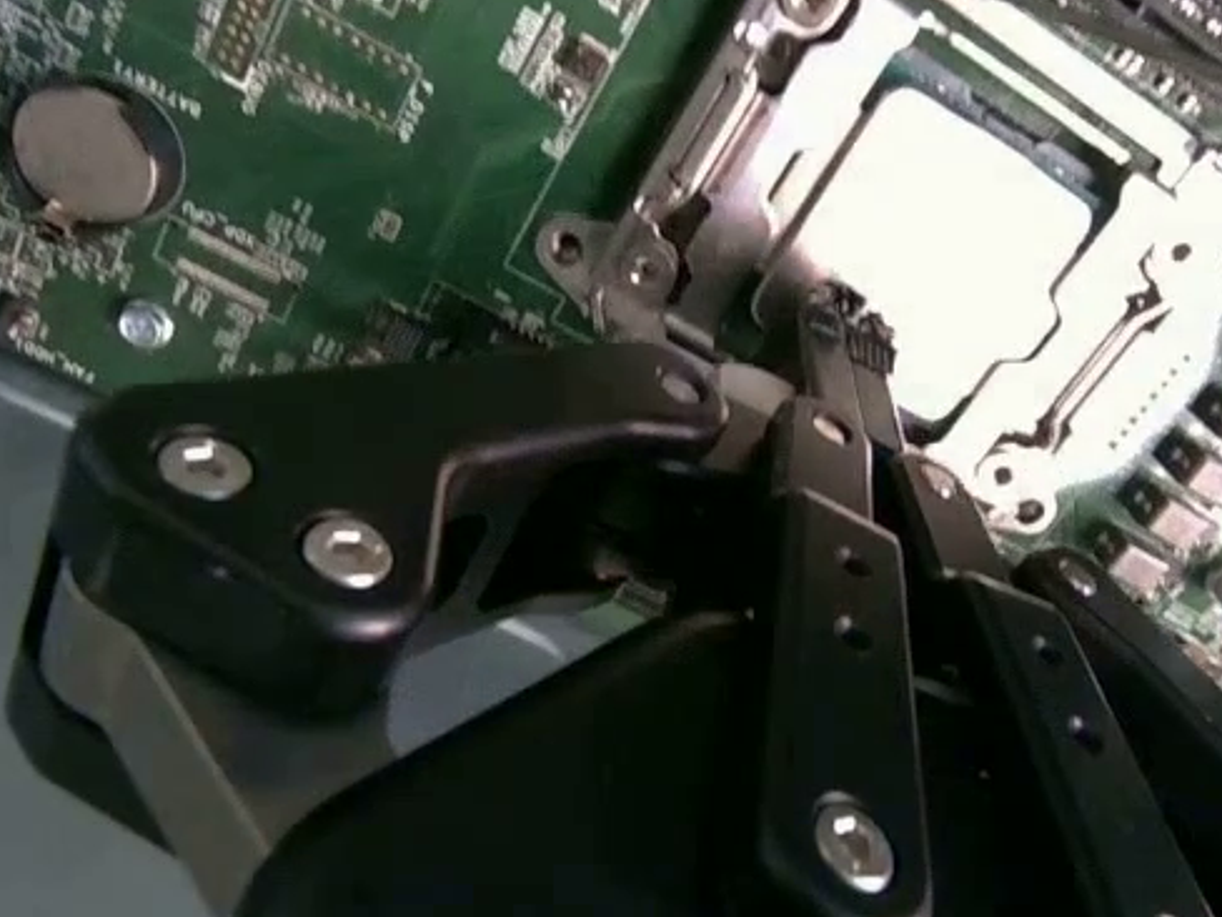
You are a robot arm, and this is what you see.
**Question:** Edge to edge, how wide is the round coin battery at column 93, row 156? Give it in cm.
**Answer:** 2.4 cm

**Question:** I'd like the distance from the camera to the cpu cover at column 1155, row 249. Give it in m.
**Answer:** 0.156 m

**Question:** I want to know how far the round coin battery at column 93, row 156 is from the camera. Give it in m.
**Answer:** 0.142 m

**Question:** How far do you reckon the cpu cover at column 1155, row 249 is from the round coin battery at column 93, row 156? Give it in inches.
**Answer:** 6.3 in

